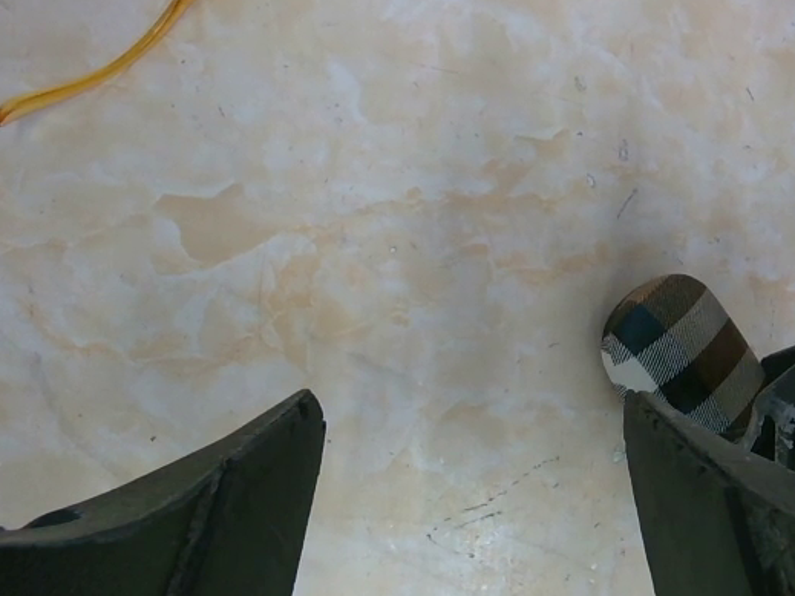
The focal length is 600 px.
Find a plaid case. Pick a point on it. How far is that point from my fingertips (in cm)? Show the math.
Where the fingertips would meet: pixel (474, 407), depth ~ 14.9 cm
Plaid case: pixel (674, 345), depth ~ 25.1 cm
Forward = object depth - fingertip depth = 25.1 - 14.9 = 10.2 cm
Right of the fingertips ~ 8.5 cm
Down from the fingertips ~ -1.3 cm
Distance = sqrt(forward**2 + right**2 + down**2) = sqrt(10.2**2 + 8.5**2 + (-1.3)**2) = 13.3 cm
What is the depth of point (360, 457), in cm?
24.1
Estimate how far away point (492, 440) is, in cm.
26.0
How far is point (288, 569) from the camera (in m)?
0.121
